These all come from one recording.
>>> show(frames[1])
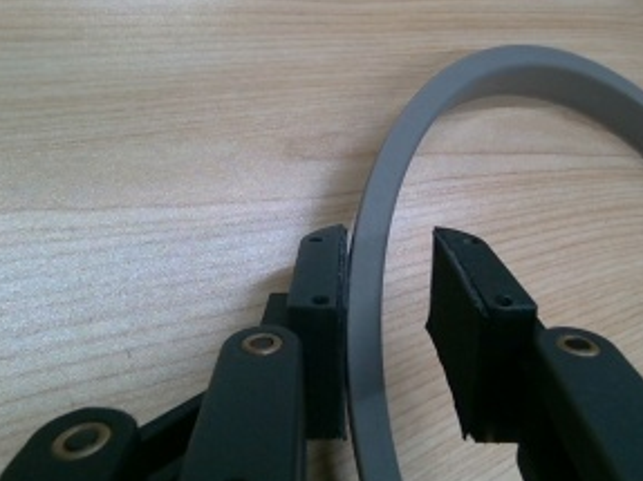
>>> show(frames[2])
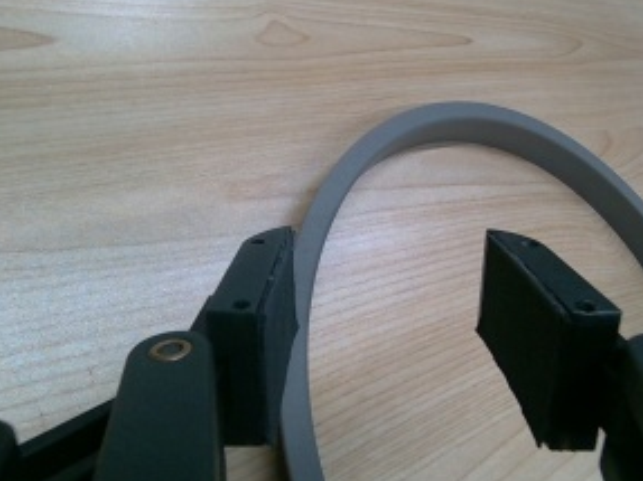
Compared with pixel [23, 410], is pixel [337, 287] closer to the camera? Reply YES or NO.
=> NO.
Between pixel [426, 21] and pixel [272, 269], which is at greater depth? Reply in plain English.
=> Pixel [426, 21] is further.
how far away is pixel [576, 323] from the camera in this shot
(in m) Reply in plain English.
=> It's 0.066 metres away.
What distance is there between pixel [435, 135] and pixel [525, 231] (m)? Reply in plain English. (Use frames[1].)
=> ~0.041 metres
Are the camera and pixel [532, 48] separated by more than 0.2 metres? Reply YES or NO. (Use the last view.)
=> YES.
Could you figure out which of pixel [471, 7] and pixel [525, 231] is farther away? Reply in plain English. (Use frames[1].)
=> Looks like pixel [471, 7].
